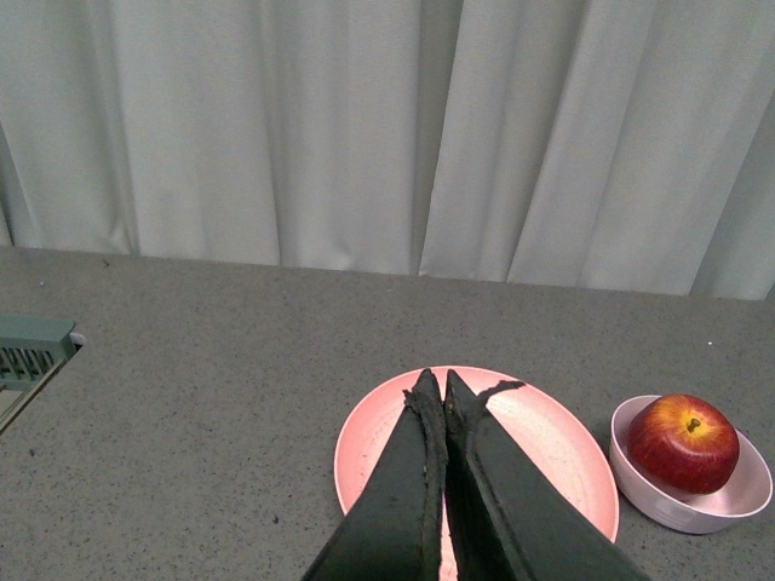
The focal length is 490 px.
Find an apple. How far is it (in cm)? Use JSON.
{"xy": [682, 441], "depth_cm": 37.2}
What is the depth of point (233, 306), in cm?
61.1
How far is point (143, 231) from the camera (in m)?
0.690
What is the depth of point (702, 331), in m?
0.632
